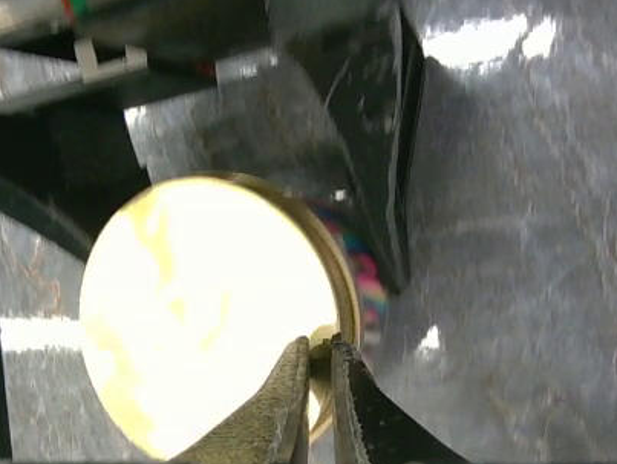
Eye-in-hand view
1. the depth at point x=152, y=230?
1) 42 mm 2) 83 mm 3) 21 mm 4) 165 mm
4
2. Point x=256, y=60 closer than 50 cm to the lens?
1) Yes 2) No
1
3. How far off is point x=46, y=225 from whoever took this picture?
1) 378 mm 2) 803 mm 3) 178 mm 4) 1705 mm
3
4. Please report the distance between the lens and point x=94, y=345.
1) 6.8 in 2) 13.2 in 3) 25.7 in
1
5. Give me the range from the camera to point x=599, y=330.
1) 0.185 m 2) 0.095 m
1
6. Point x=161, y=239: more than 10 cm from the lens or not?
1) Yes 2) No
1
